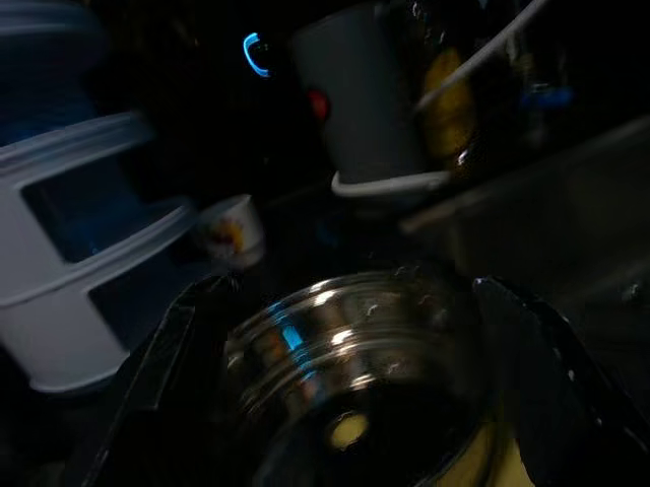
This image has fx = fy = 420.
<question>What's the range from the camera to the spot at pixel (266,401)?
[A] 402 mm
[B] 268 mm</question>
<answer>B</answer>
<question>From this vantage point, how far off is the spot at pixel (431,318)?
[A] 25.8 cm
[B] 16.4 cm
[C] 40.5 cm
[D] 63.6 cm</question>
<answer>A</answer>
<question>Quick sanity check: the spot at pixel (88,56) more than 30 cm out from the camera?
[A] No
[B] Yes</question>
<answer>B</answer>
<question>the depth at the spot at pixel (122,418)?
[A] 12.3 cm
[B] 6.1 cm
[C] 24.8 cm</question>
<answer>B</answer>
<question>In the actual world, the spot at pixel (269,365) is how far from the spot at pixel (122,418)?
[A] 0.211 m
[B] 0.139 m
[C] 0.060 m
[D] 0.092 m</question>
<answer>A</answer>
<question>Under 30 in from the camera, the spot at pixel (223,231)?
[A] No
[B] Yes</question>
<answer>B</answer>
